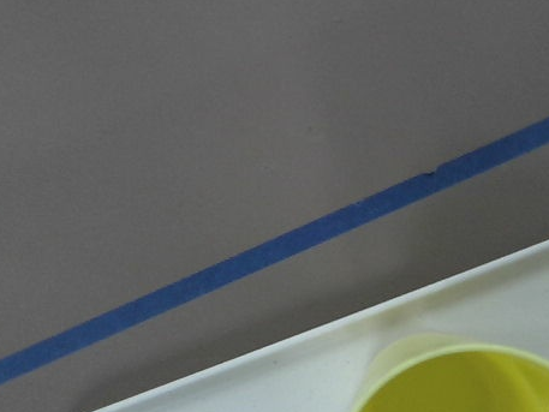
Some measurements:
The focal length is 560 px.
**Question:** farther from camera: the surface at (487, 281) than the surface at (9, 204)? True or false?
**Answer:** False

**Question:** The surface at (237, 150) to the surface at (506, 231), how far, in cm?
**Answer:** About 11.7 cm

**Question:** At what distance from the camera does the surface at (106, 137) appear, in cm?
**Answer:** About 24.8 cm

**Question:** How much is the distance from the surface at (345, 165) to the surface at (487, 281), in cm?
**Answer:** About 7.4 cm

